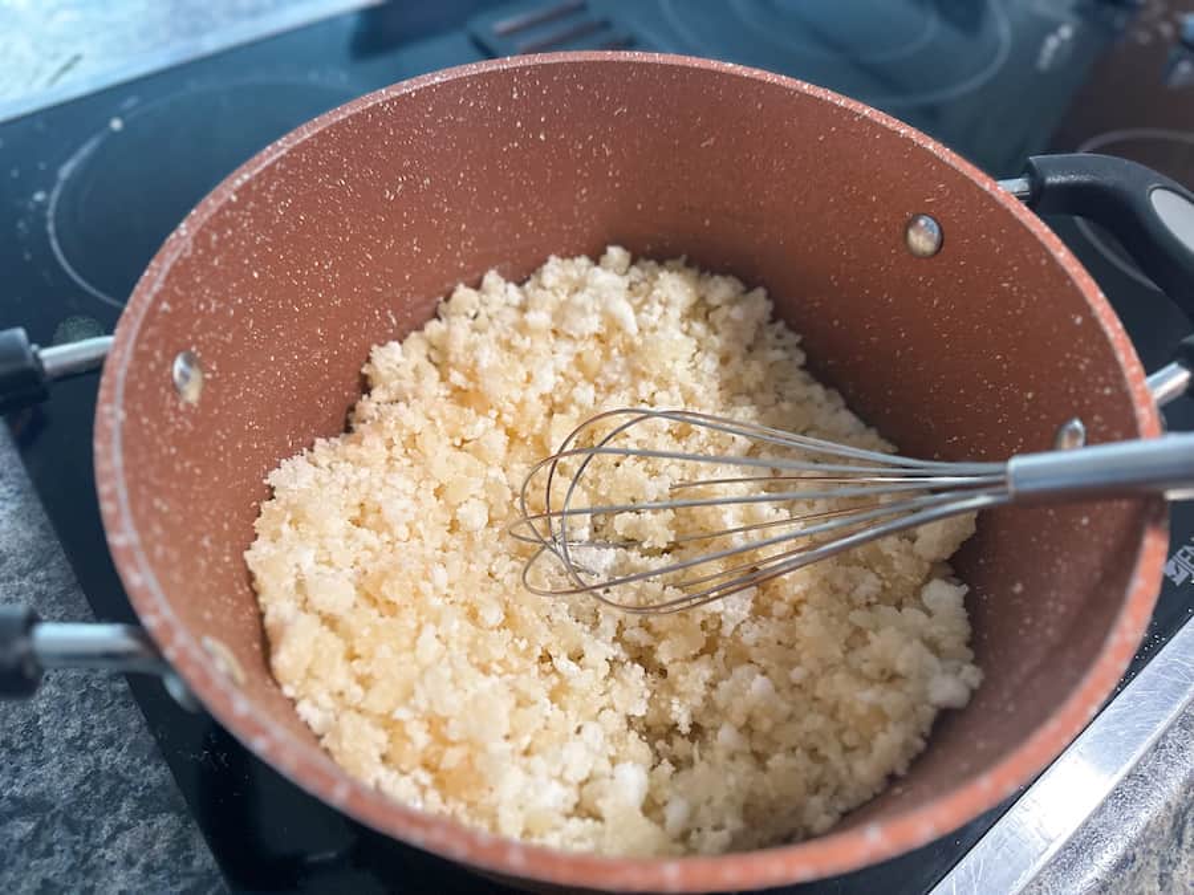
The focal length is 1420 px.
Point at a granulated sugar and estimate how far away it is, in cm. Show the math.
Pixel: (581, 667)
Edges: (289, 460), (926, 731)
Span in the image = √((926 - 289)² + (731 - 460)²) = 692 px
Physical span ≈ 17.8 cm
Distance = focal length · physical span / span in the image = 1420 · 17.8 / 692 = 36.5 cm
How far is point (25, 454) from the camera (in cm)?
41.1
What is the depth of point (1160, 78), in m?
0.528
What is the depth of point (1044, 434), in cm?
36.1
